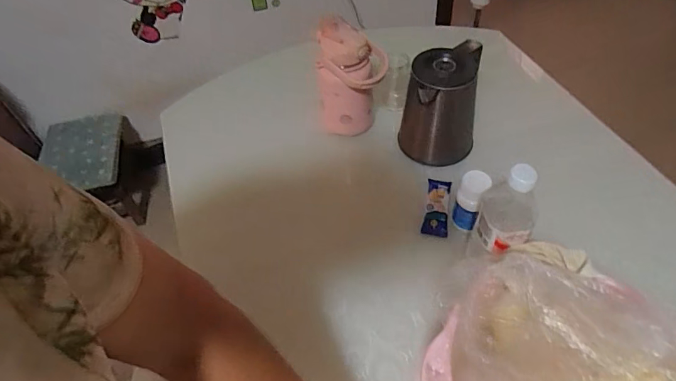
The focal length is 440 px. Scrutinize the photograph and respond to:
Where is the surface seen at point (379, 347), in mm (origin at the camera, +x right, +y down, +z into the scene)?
(57, 212, 600)

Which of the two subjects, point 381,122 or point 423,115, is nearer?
point 423,115

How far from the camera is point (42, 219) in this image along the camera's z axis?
0.25 metres

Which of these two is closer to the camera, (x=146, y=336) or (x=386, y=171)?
(x=146, y=336)

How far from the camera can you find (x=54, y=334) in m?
0.24

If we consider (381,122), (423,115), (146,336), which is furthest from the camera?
(381,122)

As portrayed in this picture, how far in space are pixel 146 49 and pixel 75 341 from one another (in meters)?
1.54

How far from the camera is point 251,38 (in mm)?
1630

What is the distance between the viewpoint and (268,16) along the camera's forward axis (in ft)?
5.31

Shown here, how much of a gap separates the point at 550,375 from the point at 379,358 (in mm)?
245

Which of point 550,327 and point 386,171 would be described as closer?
point 550,327

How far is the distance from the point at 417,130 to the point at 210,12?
1071 mm

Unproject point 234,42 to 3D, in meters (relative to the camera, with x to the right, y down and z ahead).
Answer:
(-0.368, -0.536, 1.609)

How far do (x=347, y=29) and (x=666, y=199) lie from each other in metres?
0.65

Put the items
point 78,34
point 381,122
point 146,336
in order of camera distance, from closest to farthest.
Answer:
point 146,336
point 381,122
point 78,34

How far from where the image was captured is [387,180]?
0.93m

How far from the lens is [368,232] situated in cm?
94.7

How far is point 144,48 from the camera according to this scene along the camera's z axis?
1581 millimetres

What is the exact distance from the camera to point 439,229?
0.72 metres

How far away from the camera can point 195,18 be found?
1.54 metres

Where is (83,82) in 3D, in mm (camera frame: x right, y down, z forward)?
(-889, -384, 1621)

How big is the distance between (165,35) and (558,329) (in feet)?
5.08

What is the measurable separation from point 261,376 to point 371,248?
1.802 feet
